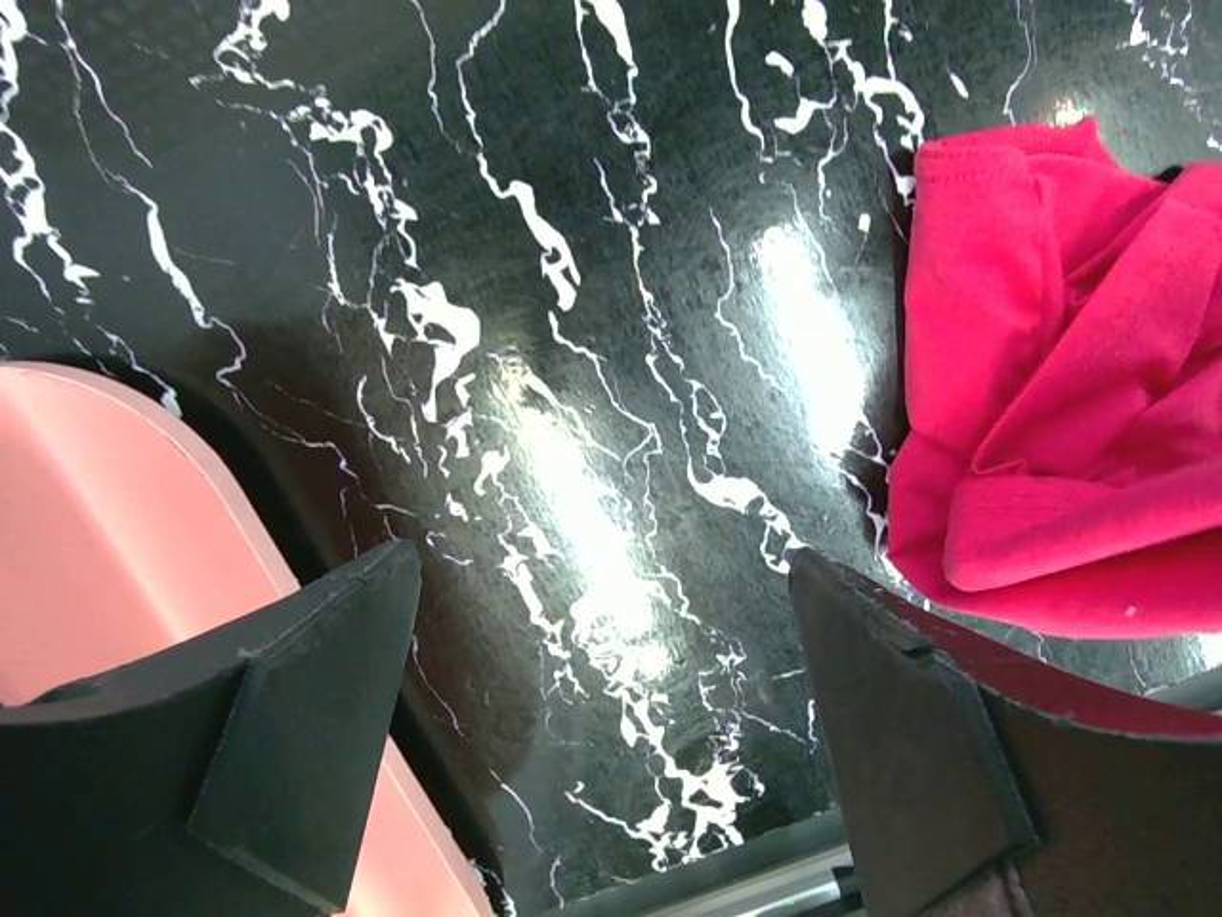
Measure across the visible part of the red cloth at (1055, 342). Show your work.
Actual size ≈ 18.2 cm
Edges: (1055, 128), (1055, 633)
Size in the image = 633 − 128 = 505 px
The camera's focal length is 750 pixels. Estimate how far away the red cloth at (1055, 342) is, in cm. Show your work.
Depth = focal length × actual size / size in the image = 750 × 18.2 / 505 = 27.0 cm
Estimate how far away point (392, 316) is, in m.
0.304
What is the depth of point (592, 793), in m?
0.365
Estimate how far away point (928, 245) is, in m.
0.275
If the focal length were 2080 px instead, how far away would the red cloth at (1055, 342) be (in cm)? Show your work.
Depth = focal length × actual size / size in the image = 2080 × 18.2 / 505 = 75.0 cm
